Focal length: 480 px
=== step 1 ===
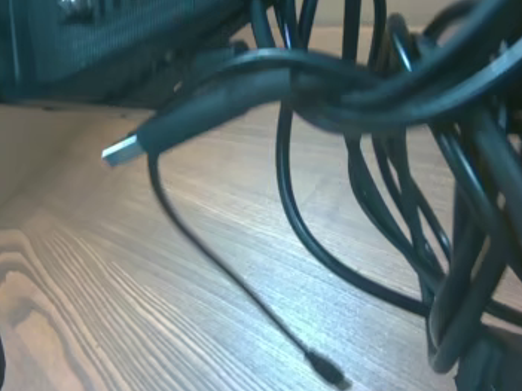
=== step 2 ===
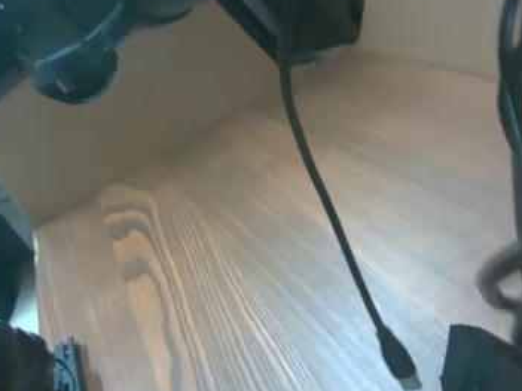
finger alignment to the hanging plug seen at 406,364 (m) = right: 0.155 and down: 0.280
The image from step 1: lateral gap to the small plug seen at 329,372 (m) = right: 0.076
